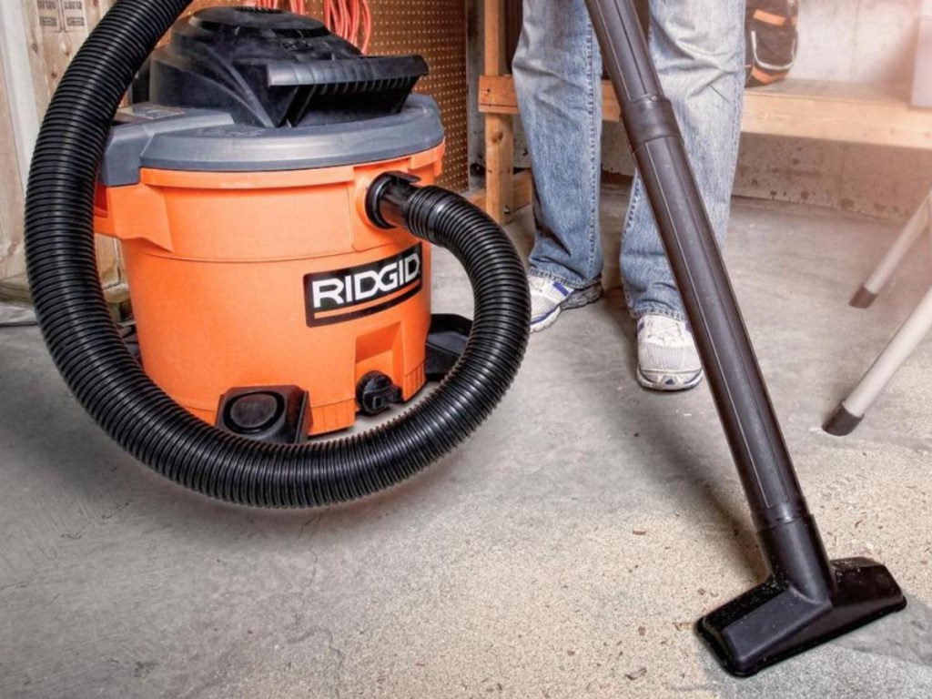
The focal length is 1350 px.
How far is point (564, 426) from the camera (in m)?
2.077
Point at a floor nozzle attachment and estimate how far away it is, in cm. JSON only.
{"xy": [797, 616], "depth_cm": 157.9}
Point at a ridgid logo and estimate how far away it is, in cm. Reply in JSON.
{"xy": [363, 288], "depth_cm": 187.9}
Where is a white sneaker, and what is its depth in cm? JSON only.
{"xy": [666, 354], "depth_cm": 217.4}
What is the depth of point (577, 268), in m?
2.530
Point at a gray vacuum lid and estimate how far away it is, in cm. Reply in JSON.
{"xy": [257, 143], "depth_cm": 173.4}
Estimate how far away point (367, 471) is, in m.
1.681
